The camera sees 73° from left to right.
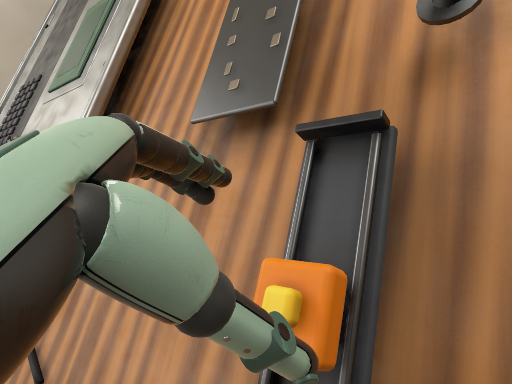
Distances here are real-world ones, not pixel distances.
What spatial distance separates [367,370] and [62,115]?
762 mm

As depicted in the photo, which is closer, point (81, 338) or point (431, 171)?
point (431, 171)

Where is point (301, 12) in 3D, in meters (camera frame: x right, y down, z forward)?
(0.061, -0.243, 0.465)

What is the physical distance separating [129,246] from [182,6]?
0.776 metres

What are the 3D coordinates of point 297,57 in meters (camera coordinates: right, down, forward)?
(0.052, -0.169, 0.434)

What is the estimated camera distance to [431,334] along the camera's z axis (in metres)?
0.235

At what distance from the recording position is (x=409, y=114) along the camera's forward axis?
309 millimetres

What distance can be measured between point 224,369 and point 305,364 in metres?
0.240

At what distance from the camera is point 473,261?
236 mm

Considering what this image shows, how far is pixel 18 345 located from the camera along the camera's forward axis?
5.5 centimetres

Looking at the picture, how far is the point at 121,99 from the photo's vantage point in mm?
728

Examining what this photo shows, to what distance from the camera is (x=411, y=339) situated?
241mm

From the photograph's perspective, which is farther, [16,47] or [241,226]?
[16,47]

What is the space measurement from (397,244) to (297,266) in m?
0.101

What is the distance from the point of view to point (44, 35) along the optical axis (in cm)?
124.2

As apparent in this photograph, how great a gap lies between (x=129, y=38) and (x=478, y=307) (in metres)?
0.716

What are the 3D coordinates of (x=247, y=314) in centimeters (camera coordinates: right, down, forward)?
(-0.2, 3.5, 9.8)

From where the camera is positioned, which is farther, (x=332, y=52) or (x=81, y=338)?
(x=81, y=338)

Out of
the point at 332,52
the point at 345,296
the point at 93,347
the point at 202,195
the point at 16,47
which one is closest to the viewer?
the point at 202,195

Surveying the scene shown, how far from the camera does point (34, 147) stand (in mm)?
75

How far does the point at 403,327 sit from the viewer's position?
246 mm

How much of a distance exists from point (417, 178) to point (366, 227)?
81 mm

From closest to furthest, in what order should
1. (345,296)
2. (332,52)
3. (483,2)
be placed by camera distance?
(345,296) → (483,2) → (332,52)
